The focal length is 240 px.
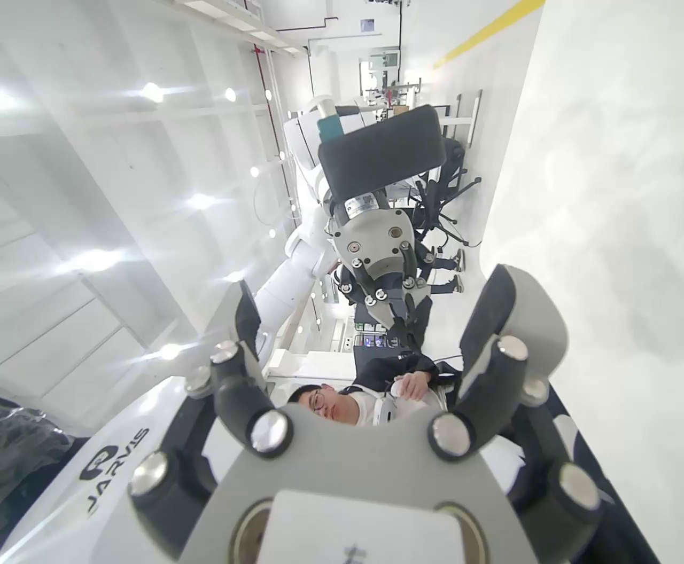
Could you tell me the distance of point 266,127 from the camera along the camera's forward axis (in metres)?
5.86

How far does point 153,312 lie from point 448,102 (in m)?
5.66

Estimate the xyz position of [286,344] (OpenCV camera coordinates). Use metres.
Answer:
(-1.741, 1.836, 5.410)

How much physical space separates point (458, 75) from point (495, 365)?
3757 mm

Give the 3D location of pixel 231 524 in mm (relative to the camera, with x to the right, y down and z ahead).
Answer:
(-26, 51, 46)

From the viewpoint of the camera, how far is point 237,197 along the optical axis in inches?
202.24

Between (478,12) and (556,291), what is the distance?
3.24 meters

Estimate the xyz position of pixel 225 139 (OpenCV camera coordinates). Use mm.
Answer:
(-2781, -2523, 4830)

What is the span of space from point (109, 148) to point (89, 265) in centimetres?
161.4

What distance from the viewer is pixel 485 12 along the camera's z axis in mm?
2132

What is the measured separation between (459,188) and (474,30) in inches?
59.20

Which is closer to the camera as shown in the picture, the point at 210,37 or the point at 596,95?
the point at 596,95

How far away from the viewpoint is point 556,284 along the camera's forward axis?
1.013 feet

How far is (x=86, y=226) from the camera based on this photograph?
10.407 ft

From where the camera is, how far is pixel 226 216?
4.90m

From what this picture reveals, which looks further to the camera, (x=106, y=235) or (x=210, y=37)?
(x=210, y=37)

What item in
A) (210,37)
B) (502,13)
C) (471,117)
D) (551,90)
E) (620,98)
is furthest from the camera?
(210,37)

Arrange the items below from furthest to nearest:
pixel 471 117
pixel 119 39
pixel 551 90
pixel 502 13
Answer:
pixel 119 39, pixel 471 117, pixel 502 13, pixel 551 90

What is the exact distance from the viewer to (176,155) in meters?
4.02

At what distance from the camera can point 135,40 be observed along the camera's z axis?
346.4cm

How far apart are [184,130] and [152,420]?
534.2cm

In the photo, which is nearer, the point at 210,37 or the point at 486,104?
the point at 486,104

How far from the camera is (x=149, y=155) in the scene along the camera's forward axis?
3678mm
